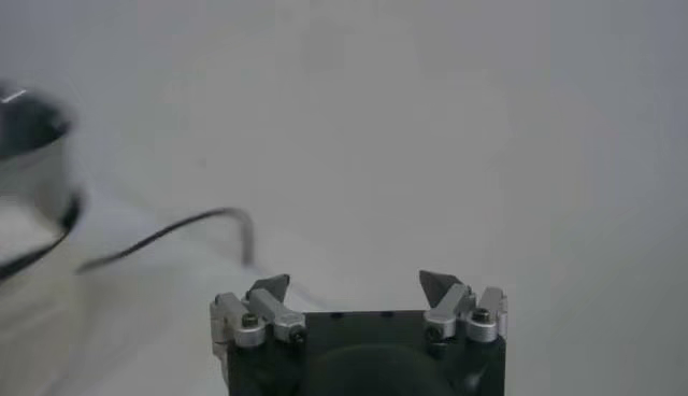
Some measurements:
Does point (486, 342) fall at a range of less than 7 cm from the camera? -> no
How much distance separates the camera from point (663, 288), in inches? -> 12.4 in
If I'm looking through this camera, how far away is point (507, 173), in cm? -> 34.9 cm
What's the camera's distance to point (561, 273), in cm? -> 35.3 cm
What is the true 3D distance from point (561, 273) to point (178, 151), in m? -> 0.551 m
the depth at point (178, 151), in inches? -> 22.4 in
